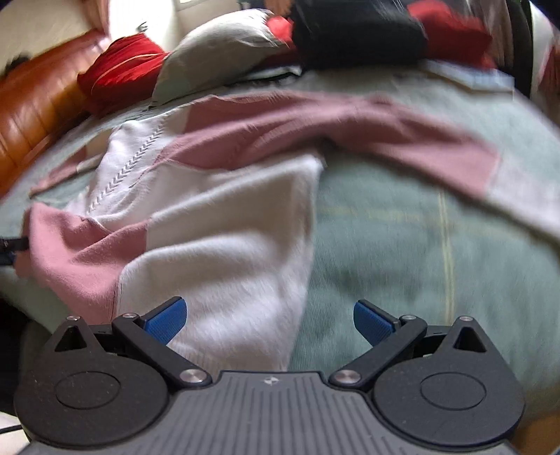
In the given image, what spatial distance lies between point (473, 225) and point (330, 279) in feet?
0.46

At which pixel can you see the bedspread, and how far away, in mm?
(420,245), 177 mm

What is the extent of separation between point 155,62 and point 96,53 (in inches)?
29.50

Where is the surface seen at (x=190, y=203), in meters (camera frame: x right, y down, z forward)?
(-0.072, -0.033, 0.224)

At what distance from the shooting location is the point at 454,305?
14.3cm

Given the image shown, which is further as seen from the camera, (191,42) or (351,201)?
(191,42)

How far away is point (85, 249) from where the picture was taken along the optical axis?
0.21 m

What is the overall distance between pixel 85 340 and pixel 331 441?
7.7cm

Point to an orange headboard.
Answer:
(32, 102)

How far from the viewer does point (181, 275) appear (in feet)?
0.65

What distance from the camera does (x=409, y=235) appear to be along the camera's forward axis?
185mm

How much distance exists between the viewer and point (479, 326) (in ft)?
0.23

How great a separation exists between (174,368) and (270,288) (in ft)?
0.40

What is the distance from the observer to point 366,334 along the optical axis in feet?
0.36

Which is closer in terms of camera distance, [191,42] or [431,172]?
[431,172]

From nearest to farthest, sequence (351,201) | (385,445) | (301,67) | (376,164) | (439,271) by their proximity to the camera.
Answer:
(385,445) → (439,271) → (351,201) → (376,164) → (301,67)

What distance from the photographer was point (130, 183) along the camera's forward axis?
13.02 inches

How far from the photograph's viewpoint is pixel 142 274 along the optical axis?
19.4 cm

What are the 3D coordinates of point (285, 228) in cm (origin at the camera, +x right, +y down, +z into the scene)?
(1.1, -0.9, 19.8)
